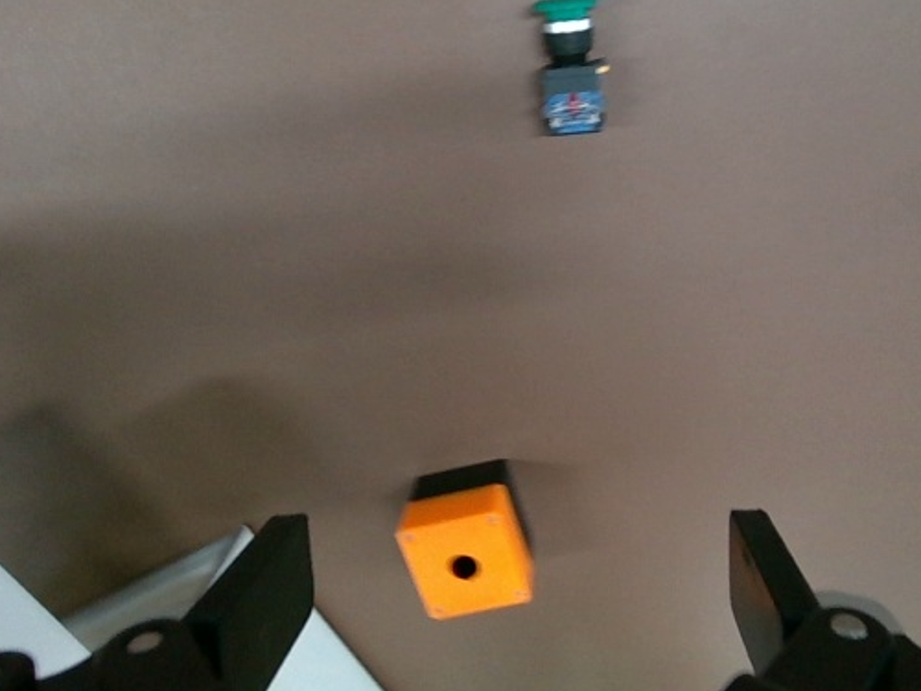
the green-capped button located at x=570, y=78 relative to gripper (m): 0.015 right, 0.139 up, 0.273 forward
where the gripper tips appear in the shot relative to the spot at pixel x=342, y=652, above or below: above
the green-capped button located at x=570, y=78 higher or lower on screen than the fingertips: higher
